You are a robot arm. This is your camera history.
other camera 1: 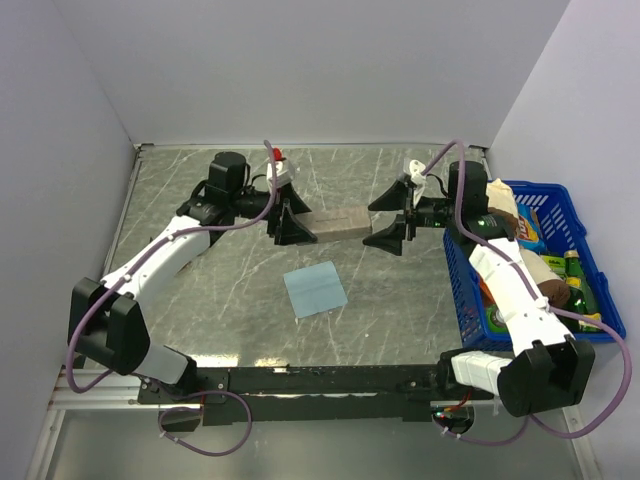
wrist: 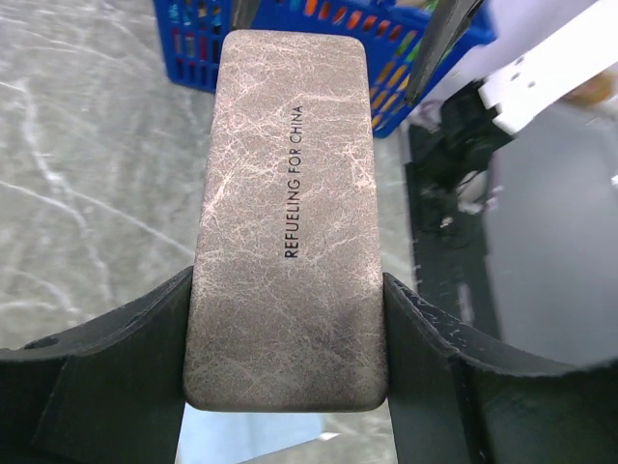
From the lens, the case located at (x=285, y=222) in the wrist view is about 13.4 cm away.
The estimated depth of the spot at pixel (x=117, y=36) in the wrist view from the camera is 52.6 cm.
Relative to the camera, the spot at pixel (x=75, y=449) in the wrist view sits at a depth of 6.8 cm.
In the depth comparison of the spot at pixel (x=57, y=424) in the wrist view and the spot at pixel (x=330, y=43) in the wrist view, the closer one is the spot at pixel (x=57, y=424) in the wrist view.
